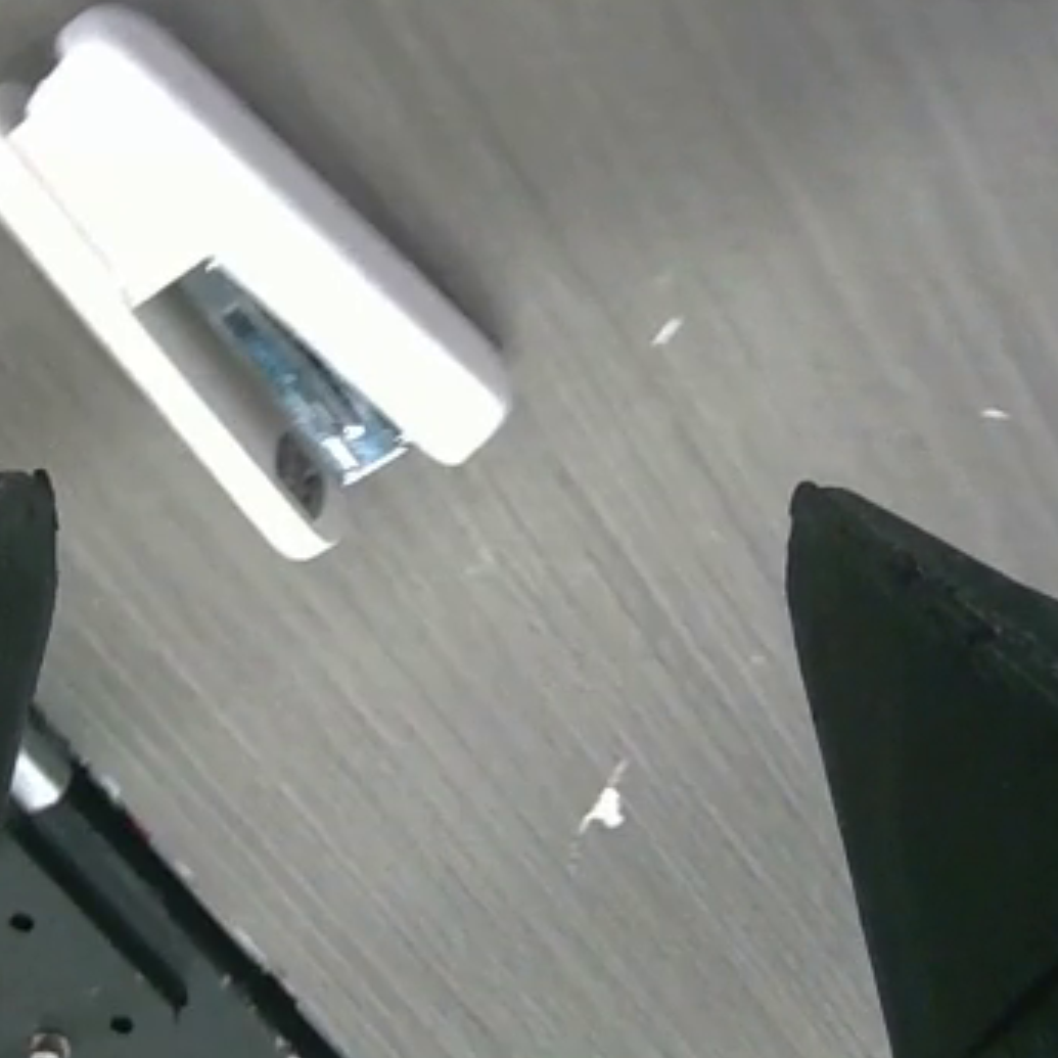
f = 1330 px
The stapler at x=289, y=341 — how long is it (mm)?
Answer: 100mm
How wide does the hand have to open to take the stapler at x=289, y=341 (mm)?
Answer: 49mm
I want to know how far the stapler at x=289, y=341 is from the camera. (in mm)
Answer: 257mm
